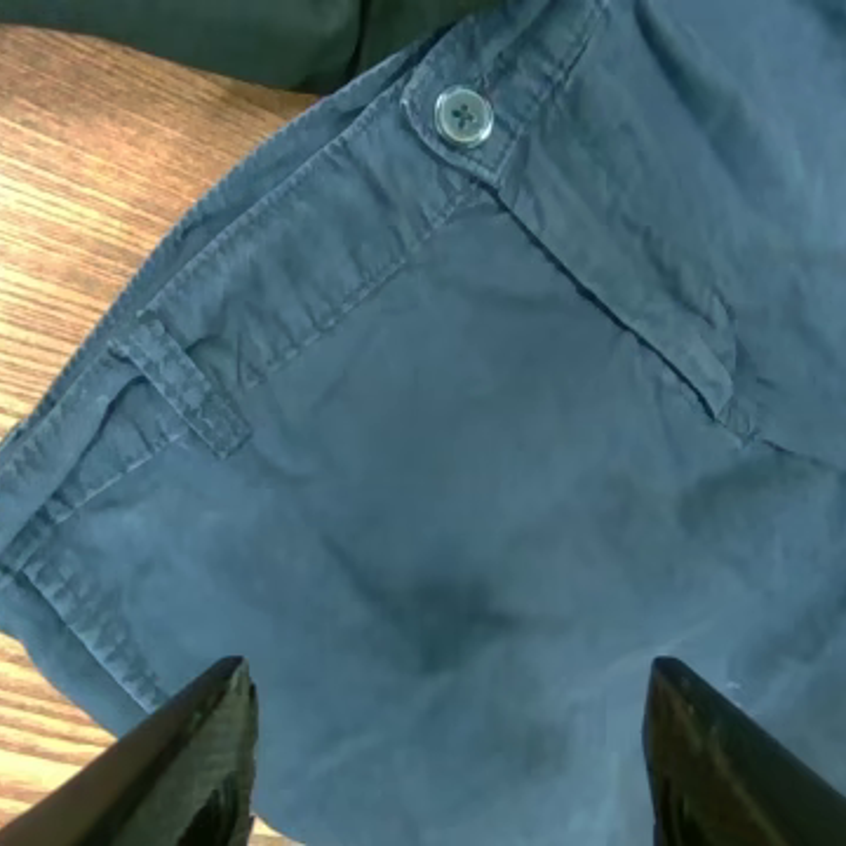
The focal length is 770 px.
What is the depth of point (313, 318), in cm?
21.4
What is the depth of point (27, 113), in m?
0.187
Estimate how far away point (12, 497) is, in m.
0.188
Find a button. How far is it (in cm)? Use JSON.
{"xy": [464, 109], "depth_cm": 22.1}
